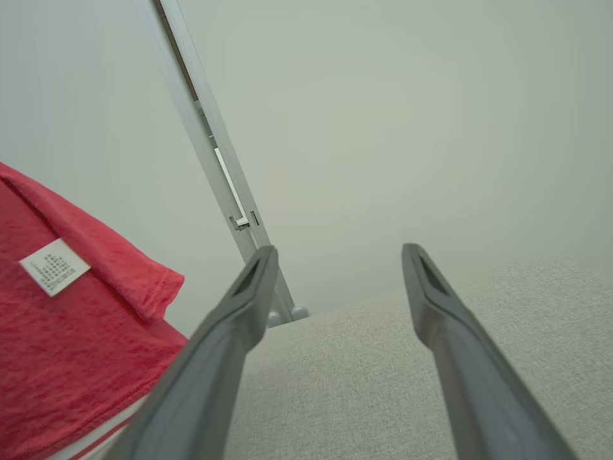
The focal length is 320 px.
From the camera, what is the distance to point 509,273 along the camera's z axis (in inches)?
16.46

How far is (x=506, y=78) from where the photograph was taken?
62.4 centimetres

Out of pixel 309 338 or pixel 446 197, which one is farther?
pixel 446 197

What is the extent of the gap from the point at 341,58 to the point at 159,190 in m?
0.49

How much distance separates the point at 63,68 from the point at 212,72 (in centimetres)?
31.6

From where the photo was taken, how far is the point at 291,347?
0.43 m

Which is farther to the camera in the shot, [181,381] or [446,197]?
[446,197]

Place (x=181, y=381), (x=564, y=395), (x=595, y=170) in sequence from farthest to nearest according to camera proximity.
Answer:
(x=595, y=170) > (x=564, y=395) > (x=181, y=381)

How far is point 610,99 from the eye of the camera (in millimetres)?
621

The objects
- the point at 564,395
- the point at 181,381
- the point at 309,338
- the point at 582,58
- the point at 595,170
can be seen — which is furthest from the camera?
the point at 595,170

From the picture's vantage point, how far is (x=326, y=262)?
76.4 cm

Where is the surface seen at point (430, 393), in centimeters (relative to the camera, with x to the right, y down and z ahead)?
(11.4, 15.0, 28.0)

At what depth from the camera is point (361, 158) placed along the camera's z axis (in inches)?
27.12

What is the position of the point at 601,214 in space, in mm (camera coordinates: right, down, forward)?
(708, -36, 690)

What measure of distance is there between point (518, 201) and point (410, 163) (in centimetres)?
27.2

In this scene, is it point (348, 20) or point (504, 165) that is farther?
point (504, 165)

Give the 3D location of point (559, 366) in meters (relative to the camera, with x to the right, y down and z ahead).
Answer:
(0.224, 0.121, 0.258)

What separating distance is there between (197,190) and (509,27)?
745 mm

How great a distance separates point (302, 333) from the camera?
455 millimetres

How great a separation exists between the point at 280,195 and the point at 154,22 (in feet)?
1.38

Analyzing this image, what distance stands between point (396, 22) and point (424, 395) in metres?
0.66

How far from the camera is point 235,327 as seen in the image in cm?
8.2

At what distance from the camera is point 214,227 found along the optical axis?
763 millimetres
